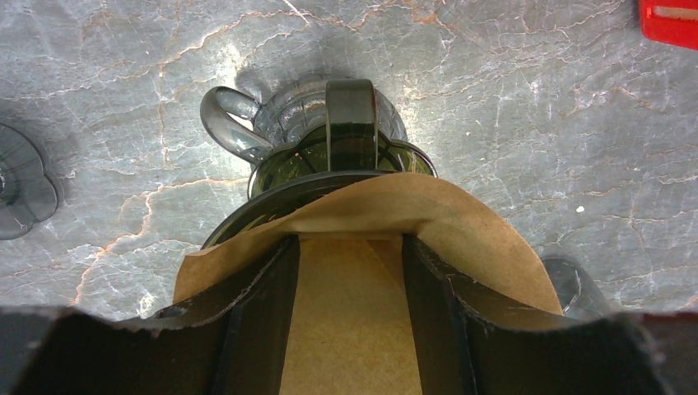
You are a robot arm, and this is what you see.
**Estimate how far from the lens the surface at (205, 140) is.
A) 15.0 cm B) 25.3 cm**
B

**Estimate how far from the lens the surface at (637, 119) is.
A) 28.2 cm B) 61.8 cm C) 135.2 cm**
A

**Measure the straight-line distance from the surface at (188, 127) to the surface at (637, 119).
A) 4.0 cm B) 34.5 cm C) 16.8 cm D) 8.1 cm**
B

